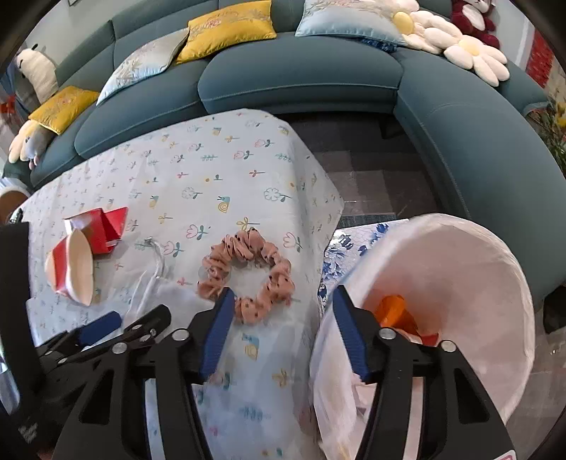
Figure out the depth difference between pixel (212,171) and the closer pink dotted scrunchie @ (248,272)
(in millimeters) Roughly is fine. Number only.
58
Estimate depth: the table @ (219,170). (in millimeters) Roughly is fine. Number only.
239
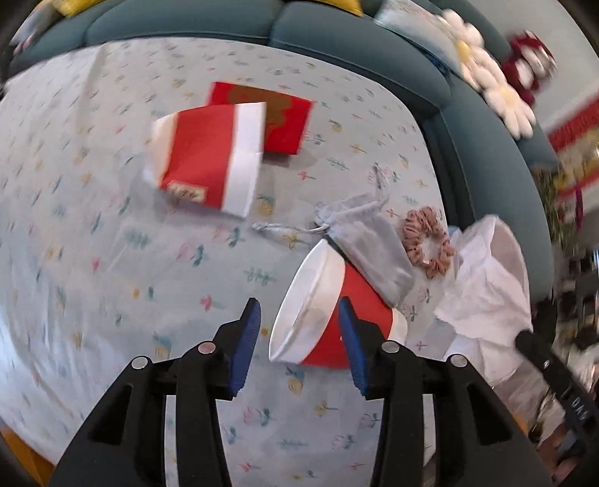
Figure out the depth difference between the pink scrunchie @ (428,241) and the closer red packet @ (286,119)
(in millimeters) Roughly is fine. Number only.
53
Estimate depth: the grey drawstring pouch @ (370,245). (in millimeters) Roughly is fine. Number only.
185
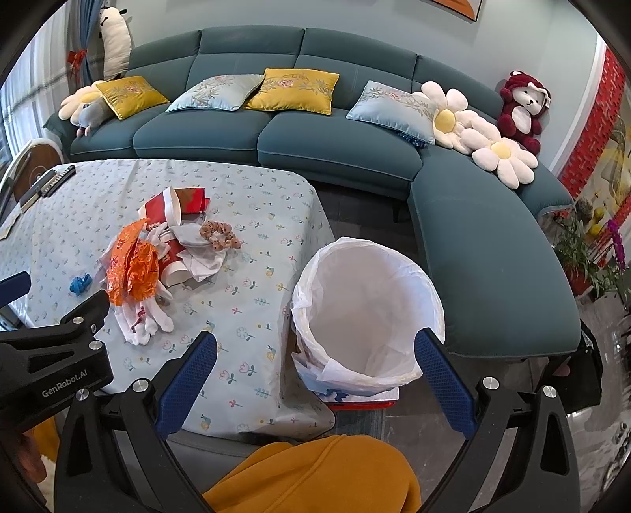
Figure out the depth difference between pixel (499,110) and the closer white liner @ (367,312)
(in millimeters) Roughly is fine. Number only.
551
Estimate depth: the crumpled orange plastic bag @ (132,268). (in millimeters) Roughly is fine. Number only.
276
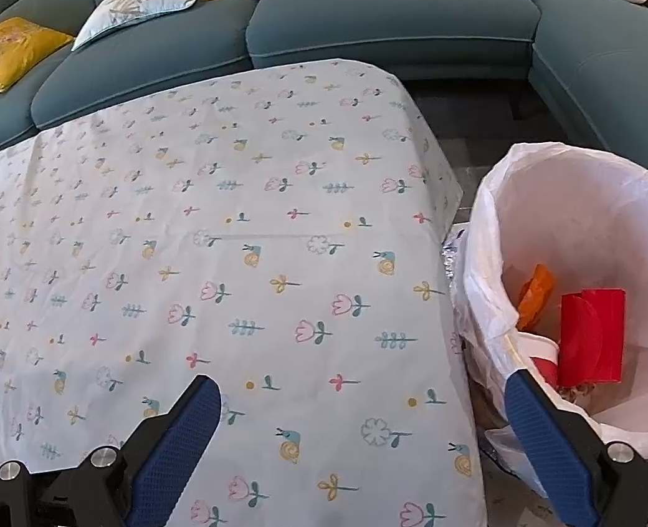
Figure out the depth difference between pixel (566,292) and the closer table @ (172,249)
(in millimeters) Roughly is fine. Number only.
69
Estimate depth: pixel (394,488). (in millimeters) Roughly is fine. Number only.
179
